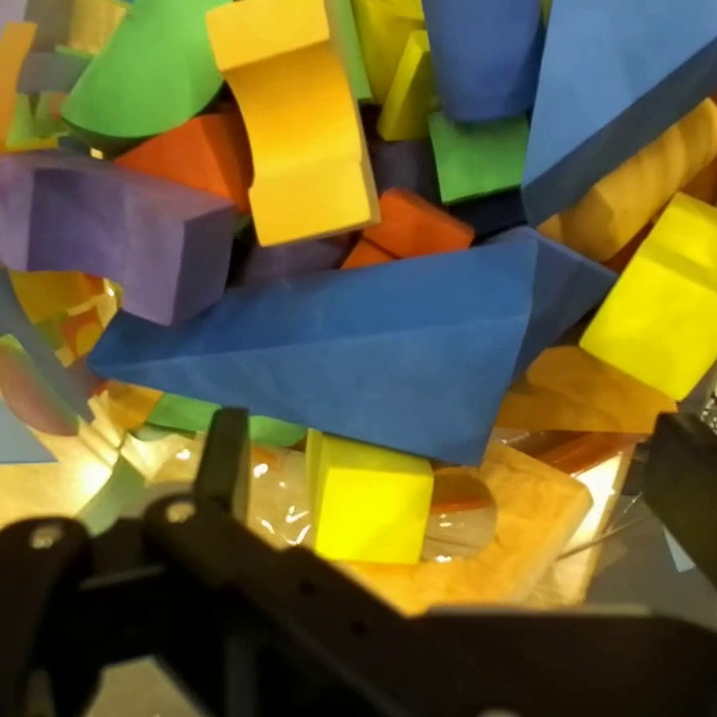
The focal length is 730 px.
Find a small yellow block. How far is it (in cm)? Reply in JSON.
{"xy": [371, 481], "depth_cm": 24.6}
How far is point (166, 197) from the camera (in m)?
0.245
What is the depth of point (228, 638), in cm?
9.5
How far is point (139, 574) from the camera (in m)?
0.109
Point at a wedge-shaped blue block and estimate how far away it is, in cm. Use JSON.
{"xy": [641, 58], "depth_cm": 20.2}
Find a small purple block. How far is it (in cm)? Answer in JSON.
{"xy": [89, 217], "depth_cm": 24.8}
